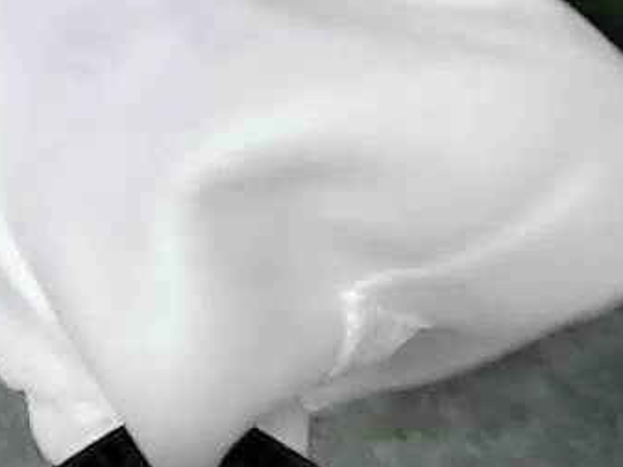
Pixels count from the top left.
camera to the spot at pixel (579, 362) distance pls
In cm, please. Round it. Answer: Approx. 21 centimetres.
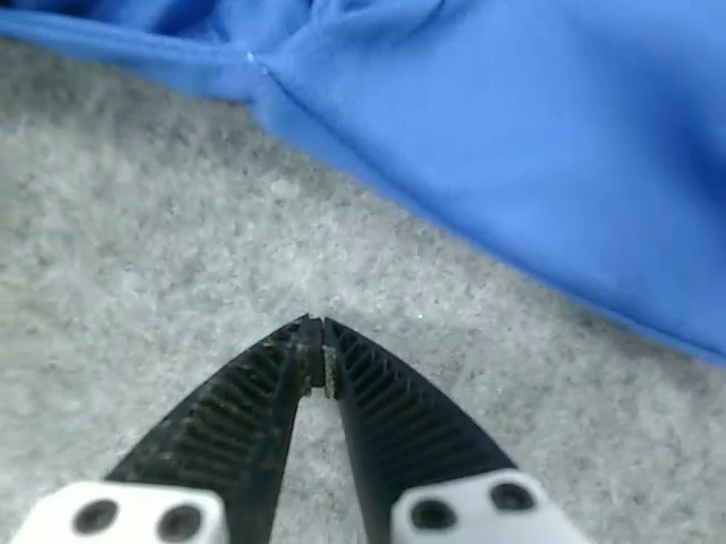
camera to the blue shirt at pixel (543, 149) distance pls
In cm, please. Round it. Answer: Approx. 12 centimetres.
